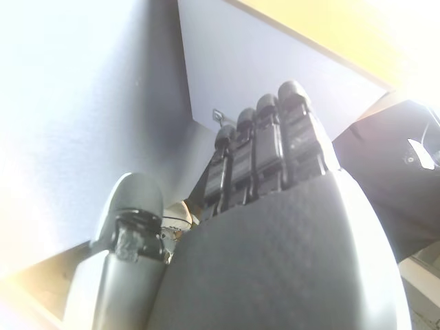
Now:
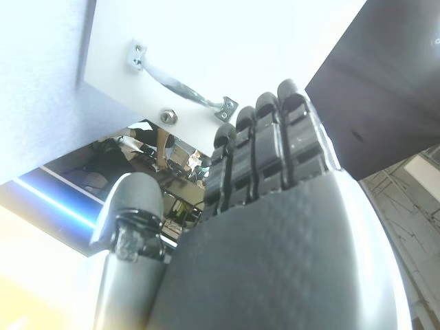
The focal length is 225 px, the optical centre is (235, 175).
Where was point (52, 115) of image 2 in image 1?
[24, 223]
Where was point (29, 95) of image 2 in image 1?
[3, 203]
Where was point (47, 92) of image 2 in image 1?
[26, 199]
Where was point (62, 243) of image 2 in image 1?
out of view
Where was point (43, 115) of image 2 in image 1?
[13, 223]
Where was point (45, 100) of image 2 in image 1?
[20, 208]
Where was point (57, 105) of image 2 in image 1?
[33, 212]
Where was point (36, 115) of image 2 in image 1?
[4, 223]
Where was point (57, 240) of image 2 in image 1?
out of view
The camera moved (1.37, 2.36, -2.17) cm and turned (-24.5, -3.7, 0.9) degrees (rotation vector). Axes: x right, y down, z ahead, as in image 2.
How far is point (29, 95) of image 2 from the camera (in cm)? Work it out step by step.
Same point in image 1: (3, 203)
Lens distortion: too large to triangulate
Depth ≈ 24.7 cm
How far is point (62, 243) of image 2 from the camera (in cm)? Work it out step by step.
Same point in image 1: out of view, so can't triangulate
Depth ≈ 51.4 cm
